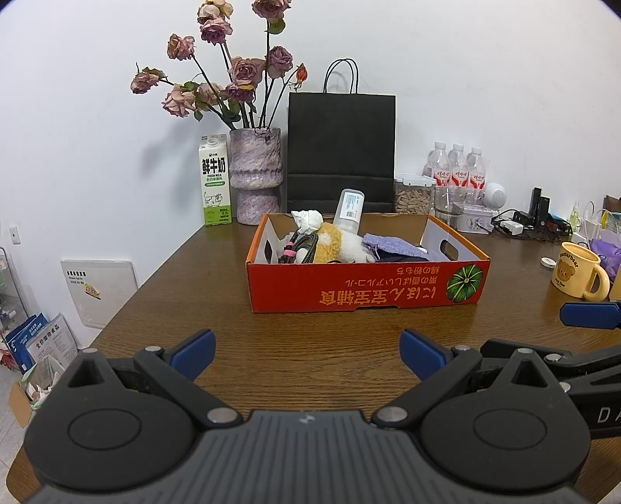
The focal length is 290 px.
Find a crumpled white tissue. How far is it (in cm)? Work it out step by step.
Position in the image: (307, 219)
Edge pixels: (296, 224), (321, 215)
Apparent span = √((321 − 296)² + (224 − 215)²) = 27 px
Actual span ≈ 3.9 cm
Depth = focal length × actual span ÷ apparent span = 290 × 3.9 ÷ 27 = 41.9 cm
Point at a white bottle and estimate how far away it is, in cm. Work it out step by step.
Position in the image: (348, 211)
Edge pixels: (337, 207), (361, 214)
Apparent span = √((361 − 337)² + (214 − 207)²) = 25 px
Actual span ≈ 4.2 cm
Depth = focal length × actual span ÷ apparent span = 290 × 4.2 ÷ 25 = 48.7 cm
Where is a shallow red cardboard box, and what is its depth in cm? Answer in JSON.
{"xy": [365, 285], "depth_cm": 34.9}
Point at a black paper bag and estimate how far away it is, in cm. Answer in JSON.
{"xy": [340, 149], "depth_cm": 64.1}
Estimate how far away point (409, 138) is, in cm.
72.1
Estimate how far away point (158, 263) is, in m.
0.896
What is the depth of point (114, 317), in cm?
34.3
